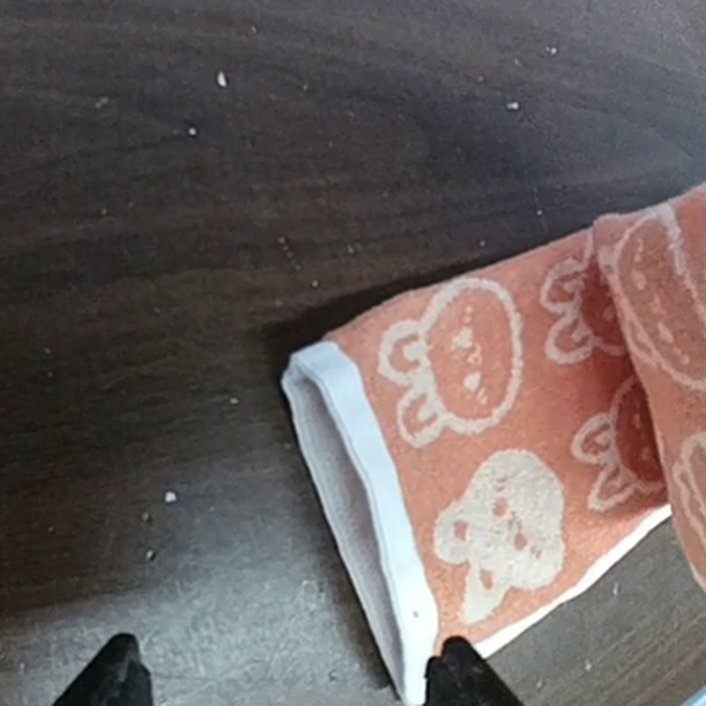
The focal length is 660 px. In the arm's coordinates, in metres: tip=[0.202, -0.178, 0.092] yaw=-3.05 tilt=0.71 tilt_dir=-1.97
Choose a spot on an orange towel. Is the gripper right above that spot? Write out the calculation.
Orange towel: pixel (519, 416)
Spot straight below the gripper: (171, 576)
Gap right in the image ~ 0.117 m
Gap up in the image ~ 0.046 m
Image right, in the arm's axes = (cos(yaw), sin(yaw)) = (cos(-3.05), sin(-3.05)) = (-0.996, -0.091)
Image up, in the arm's axes = (-sin(yaw), cos(yaw)) = (0.091, -0.996)
Move = gap right * image right + gap up * image up = 0.117 * (-0.996, -0.091) + 0.046 * (0.091, -0.996) = (-0.112, -0.056) m
Target = tip + move = (0.202, -0.178) + (-0.112, -0.056) = (0.090, -0.234) m
Distance to move = sqrt((-0.112)**2 + (-0.056)**2) = 0.125 m
Lined up (within 0.02 m)? 0.125 >= 0.02, so no
